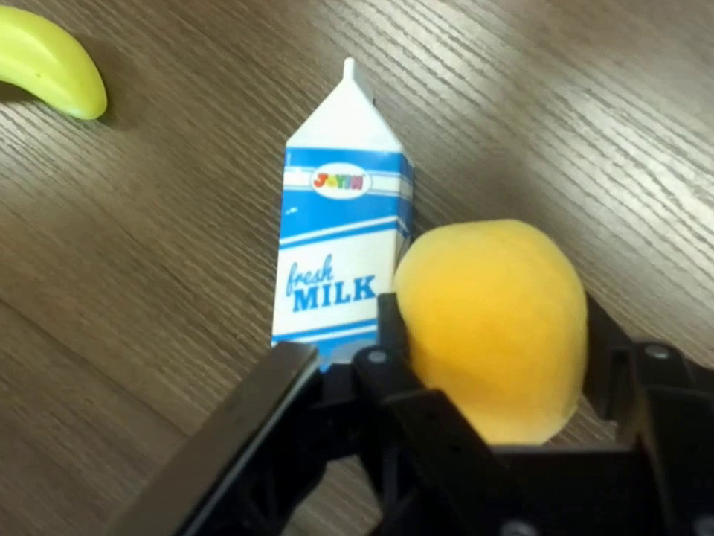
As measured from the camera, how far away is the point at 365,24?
0.751 feet

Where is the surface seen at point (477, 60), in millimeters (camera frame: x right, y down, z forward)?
(49, -85, 221)

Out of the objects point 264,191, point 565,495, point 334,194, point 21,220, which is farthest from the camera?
point 21,220

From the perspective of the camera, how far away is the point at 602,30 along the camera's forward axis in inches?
8.33

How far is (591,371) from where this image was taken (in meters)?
0.138

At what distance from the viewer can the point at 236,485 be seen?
8.7 centimetres

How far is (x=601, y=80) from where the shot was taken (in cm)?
21.2

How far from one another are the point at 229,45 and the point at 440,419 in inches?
8.04

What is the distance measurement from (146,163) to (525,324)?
0.611 ft

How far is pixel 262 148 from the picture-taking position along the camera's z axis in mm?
238

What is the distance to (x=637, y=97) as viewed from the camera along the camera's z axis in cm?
20.9

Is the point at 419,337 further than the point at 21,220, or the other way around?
the point at 21,220

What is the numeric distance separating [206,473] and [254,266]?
158 millimetres

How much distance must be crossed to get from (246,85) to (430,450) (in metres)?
0.197

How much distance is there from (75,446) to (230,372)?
0.082m

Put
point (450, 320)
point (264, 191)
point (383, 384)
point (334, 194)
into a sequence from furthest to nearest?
point (264, 191) → point (334, 194) → point (450, 320) → point (383, 384)

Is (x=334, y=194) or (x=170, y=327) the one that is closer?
(x=334, y=194)

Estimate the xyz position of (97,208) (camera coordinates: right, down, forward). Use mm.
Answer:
(-116, -26, 253)

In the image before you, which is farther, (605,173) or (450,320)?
(605,173)

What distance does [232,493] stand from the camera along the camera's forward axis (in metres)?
0.085

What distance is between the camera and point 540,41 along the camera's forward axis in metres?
0.216

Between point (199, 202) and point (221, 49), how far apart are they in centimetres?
6.7

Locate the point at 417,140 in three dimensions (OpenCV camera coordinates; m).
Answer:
(0.025, -0.053, 0.225)
